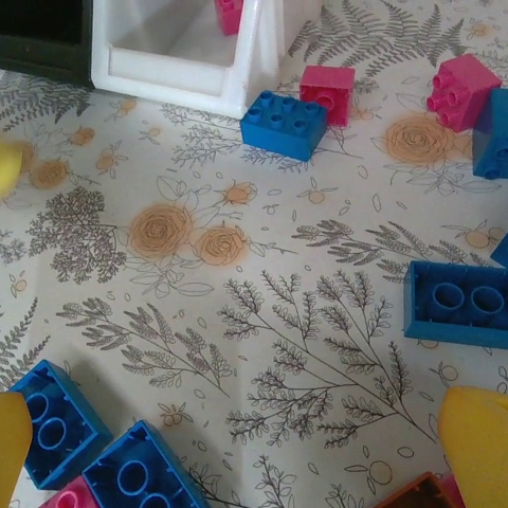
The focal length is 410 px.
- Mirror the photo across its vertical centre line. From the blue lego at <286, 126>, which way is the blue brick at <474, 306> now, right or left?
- Left
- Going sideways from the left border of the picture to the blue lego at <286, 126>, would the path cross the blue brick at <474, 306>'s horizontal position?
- No
